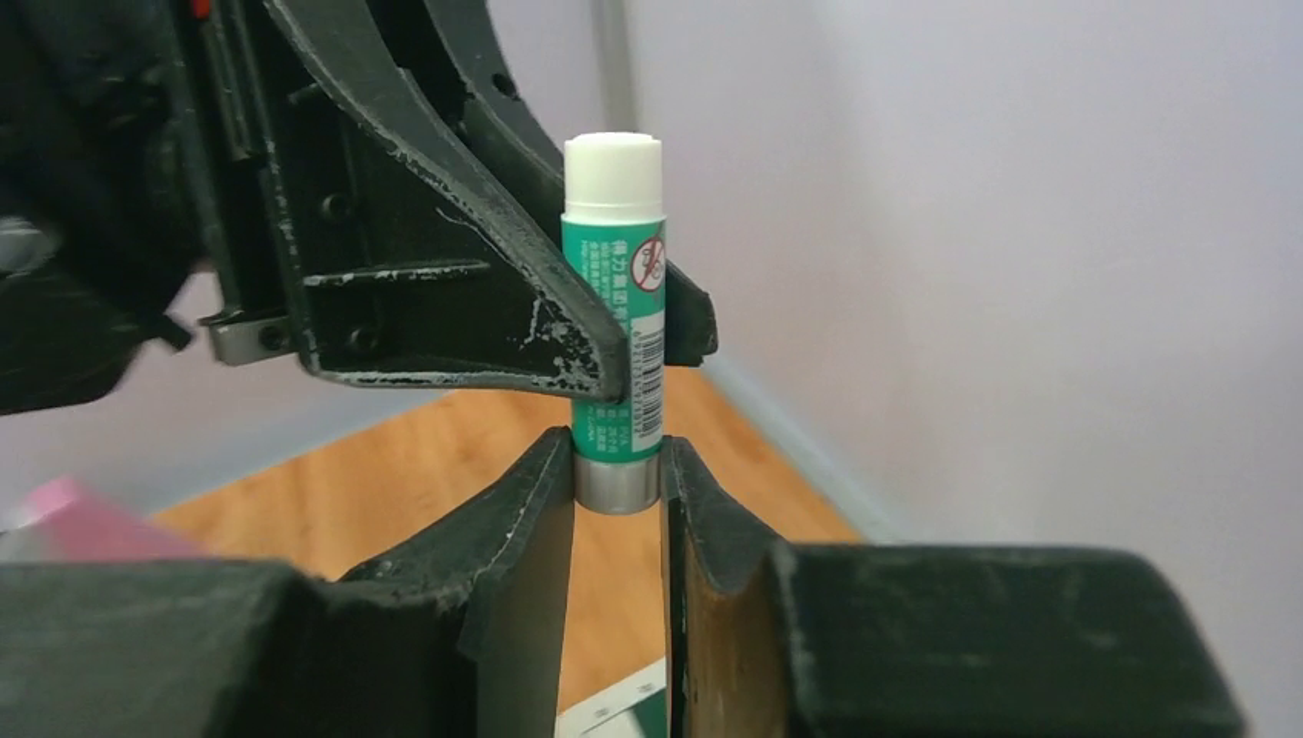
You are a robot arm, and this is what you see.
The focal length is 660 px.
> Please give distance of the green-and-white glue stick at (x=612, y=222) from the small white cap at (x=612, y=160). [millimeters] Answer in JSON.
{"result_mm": 10}
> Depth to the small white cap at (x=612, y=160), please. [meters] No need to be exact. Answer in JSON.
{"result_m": 0.11}
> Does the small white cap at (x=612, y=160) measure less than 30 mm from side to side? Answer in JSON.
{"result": true}
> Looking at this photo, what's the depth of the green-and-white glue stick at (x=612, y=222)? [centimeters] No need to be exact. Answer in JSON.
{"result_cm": 12}
